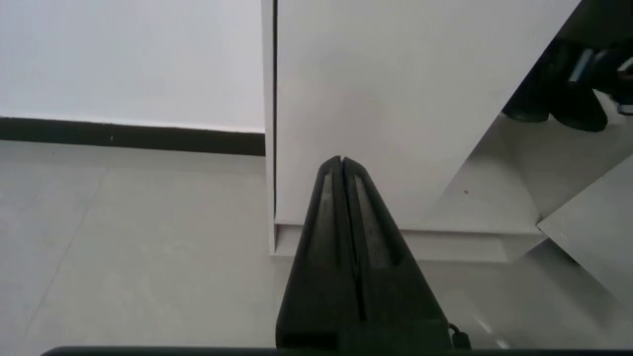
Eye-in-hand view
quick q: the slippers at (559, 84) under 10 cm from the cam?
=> no
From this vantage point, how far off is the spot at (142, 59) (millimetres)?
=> about 469 mm
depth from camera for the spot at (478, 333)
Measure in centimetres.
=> about 48.4 cm
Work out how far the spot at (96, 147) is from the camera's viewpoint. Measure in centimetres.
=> about 58.9 cm
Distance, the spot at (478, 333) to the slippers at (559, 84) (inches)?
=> about 14.6 in
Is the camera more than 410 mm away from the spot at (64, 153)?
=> yes
